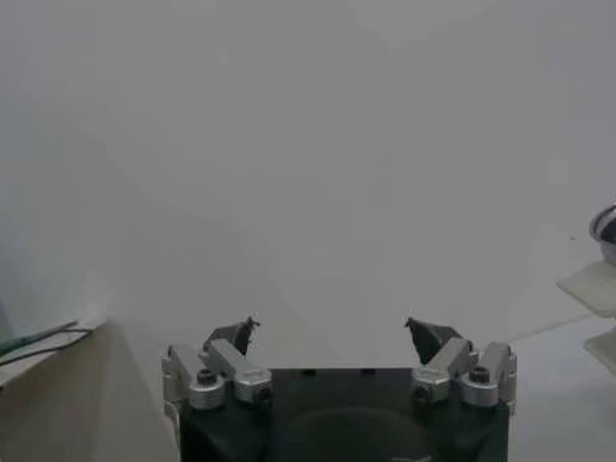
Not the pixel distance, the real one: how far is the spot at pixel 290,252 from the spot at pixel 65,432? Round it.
56 cm
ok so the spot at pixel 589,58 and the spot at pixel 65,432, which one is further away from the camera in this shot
the spot at pixel 65,432
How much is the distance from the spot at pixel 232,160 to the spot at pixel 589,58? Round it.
55 cm
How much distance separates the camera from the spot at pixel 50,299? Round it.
72 cm
